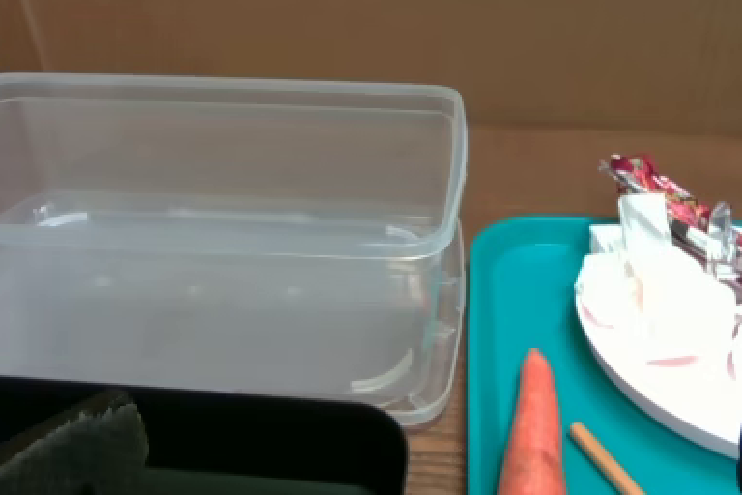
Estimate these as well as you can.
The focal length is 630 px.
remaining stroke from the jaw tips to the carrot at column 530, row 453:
11.6cm
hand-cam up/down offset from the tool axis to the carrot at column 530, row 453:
down 13.4cm
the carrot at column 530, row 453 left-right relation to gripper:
right
